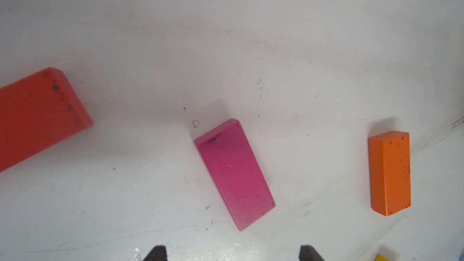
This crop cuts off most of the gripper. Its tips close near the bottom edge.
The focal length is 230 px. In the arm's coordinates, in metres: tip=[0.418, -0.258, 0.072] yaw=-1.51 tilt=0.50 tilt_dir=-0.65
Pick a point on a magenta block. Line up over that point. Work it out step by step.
Magenta block: at (234, 174)
Going straight down, the gripper lands at: (204, 204)
Gap right in the image ≈ 0.015 m
Gap up in the image ≈ 0.021 m
Image right, in the arm's axes = (cos(yaw), sin(yaw)) = (cos(-1.51), sin(-1.51)) = (0.061, -0.998)
Image up, in the arm's axes = (-sin(yaw), cos(yaw)) = (0.998, 0.061)
Move = gap right × image right + gap up × image up = 0.015 × (0.061, -0.998) + 0.021 × (0.998, 0.061) = (0.022, -0.014) m
Goal = tip + move = (0.418, -0.258) + (0.022, -0.014) = (0.440, -0.272) m
Length of the move = √(0.022² + (-0.014)²) = 0.026 m
Lined up before moving (within 0.02 m)? 0.026 ≥ 0.02, so no
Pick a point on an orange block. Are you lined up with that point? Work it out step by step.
Orange block: at (390, 174)
Going straight down, the gripper lands at: (204, 204)
Gap right in the image ≈ 0.147 m
Gap up in the image ≈ 0.009 m
Image right, in the arm's axes = (cos(yaw), sin(yaw)) = (cos(-1.51), sin(-1.51)) = (0.061, -0.998)
Image up, in the arm's axes = (-sin(yaw), cos(yaw)) = (0.998, 0.061)
Move = gap right × image right + gap up × image up = 0.147 × (0.061, -0.998) + 0.009 × (0.998, 0.061) = (0.018, -0.146) m
Goal = tip + move = (0.418, -0.258) + (0.018, -0.146) = (0.436, -0.404) m
Length of the move = √(0.018² + (-0.146)²) = 0.147 m
Lined up (within 0.02 m)? 0.147 ≥ 0.02, so no
